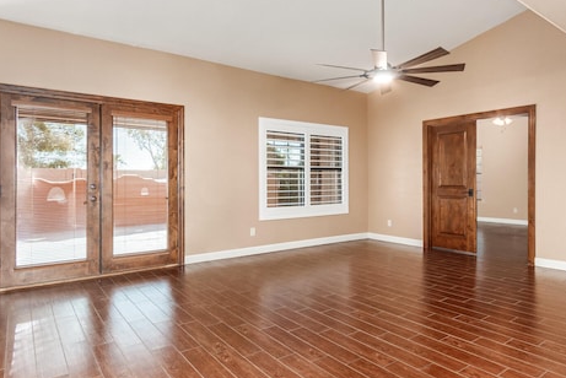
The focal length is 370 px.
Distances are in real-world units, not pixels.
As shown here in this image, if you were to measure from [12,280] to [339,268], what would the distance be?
12.7 ft

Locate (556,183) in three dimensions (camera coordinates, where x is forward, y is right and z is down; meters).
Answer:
(4.90, 3.67, -0.08)

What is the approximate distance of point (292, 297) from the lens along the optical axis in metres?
3.87

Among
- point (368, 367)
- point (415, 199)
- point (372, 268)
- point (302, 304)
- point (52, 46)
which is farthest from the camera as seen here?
point (415, 199)

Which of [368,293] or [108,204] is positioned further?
[108,204]

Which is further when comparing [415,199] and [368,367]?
[415,199]

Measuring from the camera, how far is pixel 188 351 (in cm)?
269

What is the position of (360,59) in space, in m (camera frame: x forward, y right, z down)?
(5.82, 1.24, -2.07)

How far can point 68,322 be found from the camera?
326 centimetres

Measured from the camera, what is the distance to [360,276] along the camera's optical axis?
15.3 feet

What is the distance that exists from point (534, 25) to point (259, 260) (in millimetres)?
5087

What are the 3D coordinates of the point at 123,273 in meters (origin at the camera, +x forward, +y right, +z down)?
(4.86, -2.05, 1.07)

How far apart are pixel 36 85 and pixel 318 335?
4.05 m

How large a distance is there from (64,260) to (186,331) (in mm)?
2359

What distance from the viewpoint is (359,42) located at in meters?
5.25

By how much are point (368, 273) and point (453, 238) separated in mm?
2195

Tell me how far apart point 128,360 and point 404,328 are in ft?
6.85

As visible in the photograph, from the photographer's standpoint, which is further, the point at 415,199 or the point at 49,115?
the point at 415,199

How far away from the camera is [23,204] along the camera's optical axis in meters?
4.23

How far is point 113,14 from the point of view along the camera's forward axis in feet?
13.2

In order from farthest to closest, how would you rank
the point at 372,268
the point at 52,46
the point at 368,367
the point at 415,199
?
the point at 415,199
the point at 372,268
the point at 52,46
the point at 368,367

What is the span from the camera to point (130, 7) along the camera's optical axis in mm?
3947

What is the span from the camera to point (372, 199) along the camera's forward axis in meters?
7.39
